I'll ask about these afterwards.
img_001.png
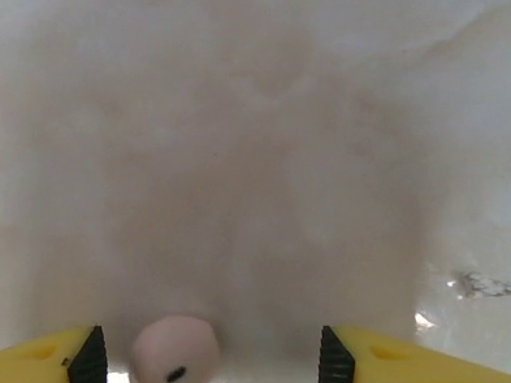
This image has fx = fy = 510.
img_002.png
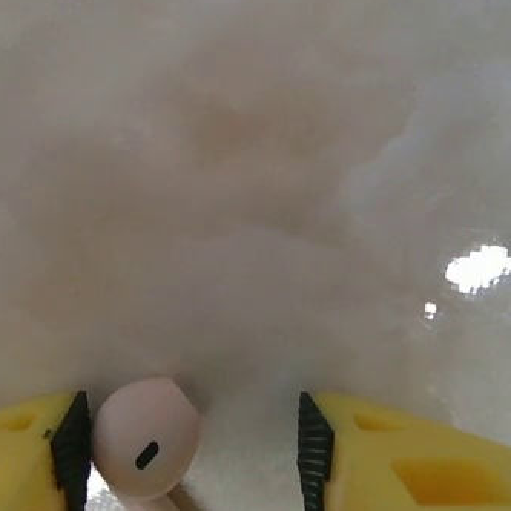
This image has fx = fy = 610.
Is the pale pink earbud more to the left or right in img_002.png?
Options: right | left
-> left
